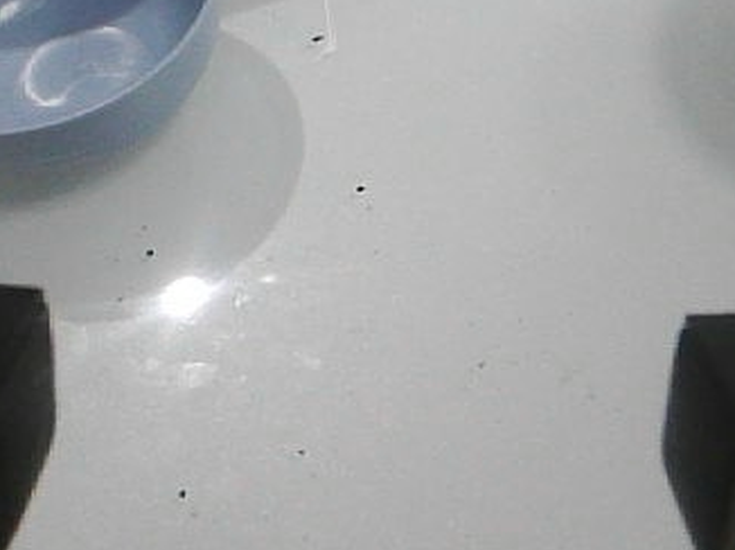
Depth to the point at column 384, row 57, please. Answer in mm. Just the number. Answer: 430
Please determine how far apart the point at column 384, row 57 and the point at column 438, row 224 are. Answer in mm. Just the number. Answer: 81
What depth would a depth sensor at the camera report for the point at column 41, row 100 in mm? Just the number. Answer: 431
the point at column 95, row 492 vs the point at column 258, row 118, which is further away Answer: point at column 258, row 118
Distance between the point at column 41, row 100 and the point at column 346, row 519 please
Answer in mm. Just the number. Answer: 205
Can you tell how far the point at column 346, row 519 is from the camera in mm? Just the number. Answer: 345
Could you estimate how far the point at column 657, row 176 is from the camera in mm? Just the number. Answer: 389
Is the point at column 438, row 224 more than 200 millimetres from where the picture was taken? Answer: yes
